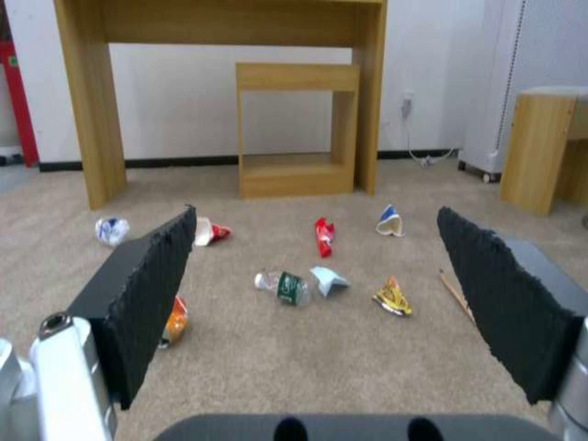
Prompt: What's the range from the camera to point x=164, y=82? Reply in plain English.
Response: The range from the camera to point x=164, y=82 is 1.85 meters.

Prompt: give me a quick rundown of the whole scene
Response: Litter is scattered over a beige carpet, including a clear bottle with a green label and crumpled red, yellow and blue-white pieces. Light wooden furniture stands by a white wall at the back, with a cable plugged into an outlet on the right.

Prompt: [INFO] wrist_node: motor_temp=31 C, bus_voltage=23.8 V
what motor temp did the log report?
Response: The log reported a motor temp of 31 C.

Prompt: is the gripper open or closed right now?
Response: The gripper is open.

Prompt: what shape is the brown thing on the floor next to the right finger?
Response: Long, thin and straight

